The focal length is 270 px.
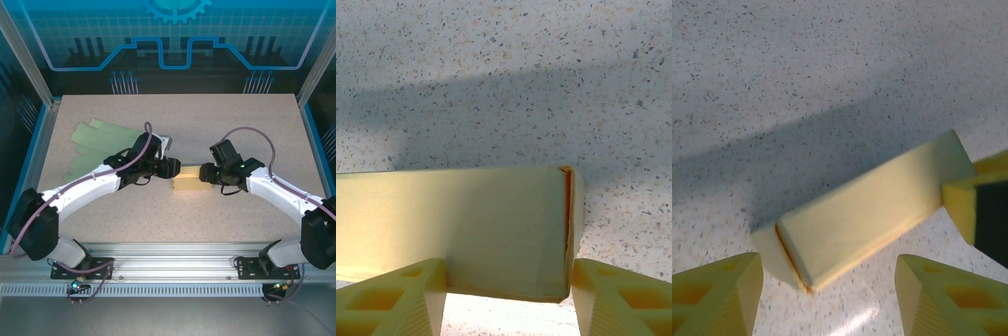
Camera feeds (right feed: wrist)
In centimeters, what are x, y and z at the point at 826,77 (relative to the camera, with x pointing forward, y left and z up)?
(29.3, 1.5, 9.7)

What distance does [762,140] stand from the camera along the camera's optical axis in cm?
24.7

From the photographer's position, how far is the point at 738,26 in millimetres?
265

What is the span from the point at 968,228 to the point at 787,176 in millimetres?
155

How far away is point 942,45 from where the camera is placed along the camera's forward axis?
388 millimetres

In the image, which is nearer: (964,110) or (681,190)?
(681,190)

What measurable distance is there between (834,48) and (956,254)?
26.9cm

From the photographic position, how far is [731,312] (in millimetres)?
66

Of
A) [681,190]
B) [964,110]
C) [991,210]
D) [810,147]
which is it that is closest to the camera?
[991,210]

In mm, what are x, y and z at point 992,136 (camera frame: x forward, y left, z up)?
(385, -210, 44)

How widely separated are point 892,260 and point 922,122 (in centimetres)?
16.7

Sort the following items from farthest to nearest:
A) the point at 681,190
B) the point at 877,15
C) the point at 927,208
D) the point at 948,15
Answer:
the point at 948,15 → the point at 877,15 → the point at 681,190 → the point at 927,208

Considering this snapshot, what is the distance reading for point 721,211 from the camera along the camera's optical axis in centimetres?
21.9

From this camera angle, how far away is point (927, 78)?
0.358 meters

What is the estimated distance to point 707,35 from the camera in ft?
0.816

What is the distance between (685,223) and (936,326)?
0.203 meters

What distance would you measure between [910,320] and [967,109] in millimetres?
356

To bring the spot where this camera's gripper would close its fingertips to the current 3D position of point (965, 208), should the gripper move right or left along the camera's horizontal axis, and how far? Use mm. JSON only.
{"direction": "right", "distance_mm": 74}

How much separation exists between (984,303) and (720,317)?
2.50 inches

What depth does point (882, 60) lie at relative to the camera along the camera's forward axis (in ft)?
1.093

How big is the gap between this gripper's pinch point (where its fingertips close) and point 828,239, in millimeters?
51

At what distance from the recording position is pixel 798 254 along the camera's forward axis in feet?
0.447

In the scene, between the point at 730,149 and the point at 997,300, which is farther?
the point at 730,149

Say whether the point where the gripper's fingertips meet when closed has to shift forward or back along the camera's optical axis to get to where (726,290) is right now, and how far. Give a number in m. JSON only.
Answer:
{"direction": "back", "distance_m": 0.029}

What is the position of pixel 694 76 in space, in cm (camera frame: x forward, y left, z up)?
(23.5, 13.0, 8.2)

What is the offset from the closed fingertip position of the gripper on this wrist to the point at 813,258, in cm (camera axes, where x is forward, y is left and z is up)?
(4.5, 1.0, -1.2)

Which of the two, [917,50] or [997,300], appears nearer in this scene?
[997,300]
